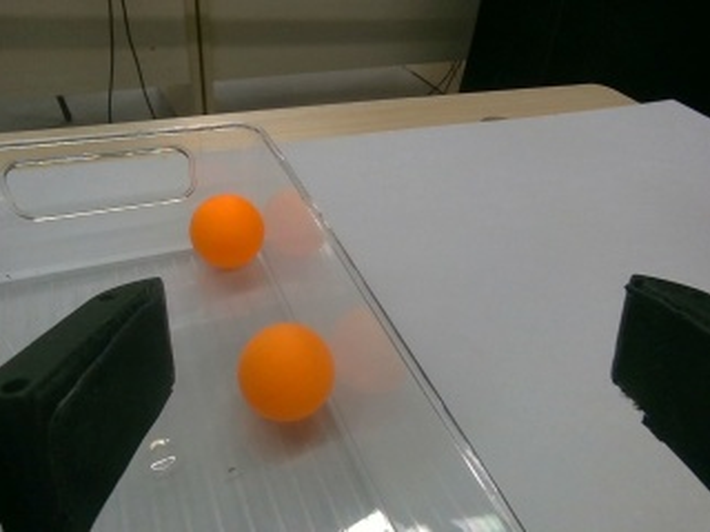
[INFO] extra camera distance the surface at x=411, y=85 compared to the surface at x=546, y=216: 53 in
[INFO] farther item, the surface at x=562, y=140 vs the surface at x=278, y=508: the surface at x=562, y=140
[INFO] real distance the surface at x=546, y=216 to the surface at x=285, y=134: 10 in
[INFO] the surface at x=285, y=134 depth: 18 in
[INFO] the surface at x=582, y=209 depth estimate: 15 in
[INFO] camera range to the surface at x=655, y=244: 14 in
